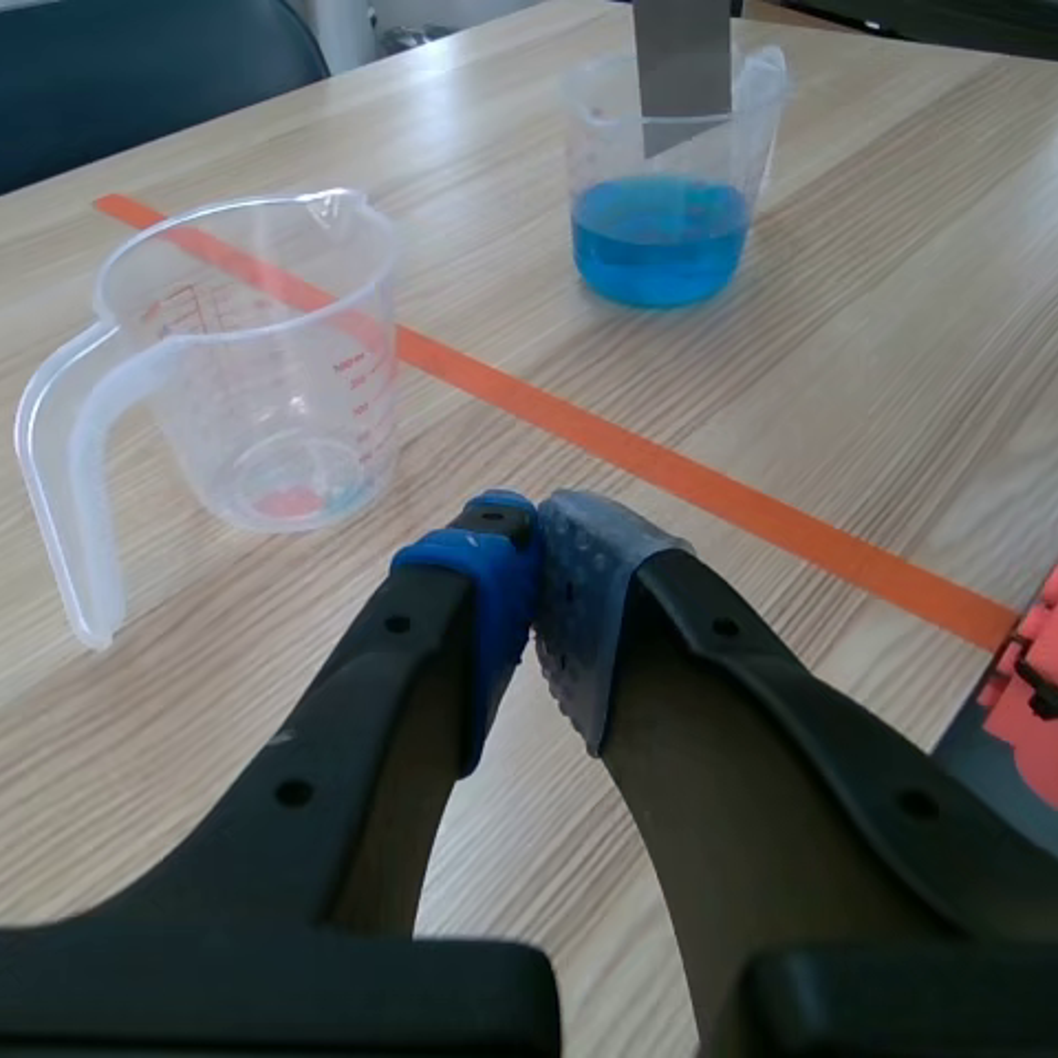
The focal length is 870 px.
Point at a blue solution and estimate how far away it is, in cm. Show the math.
Position in the image: (657, 241)
Edge pixels: (574, 241), (743, 241)
Size in the image = 743 - 574 = 169 px
Real size ≈ 7.4 cm
Distance = focal length * real size / size in the image = 870 * 7.4 / 169 = 38.1 cm
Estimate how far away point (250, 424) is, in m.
0.253
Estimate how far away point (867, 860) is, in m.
0.064
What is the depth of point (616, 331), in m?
0.383
